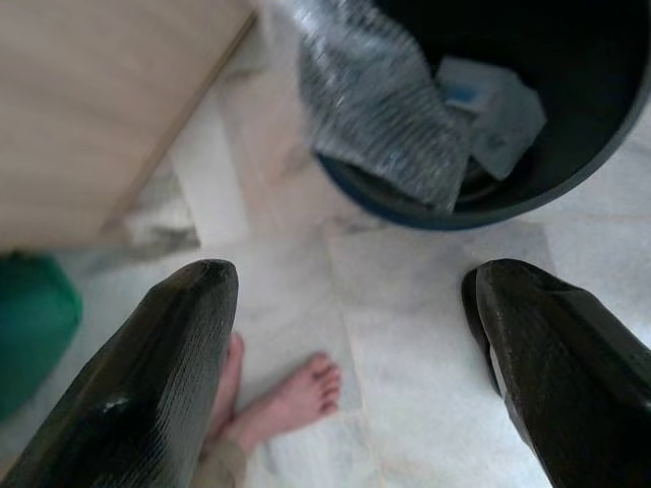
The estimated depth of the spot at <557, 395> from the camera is 6.9 centimetres.
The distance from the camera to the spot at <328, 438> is 68.9 centimetres.
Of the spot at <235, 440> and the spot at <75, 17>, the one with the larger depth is the spot at <235, 440>.
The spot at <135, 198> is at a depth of 80.5 centimetres.
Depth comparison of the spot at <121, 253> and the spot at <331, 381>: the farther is the spot at <121, 253>.
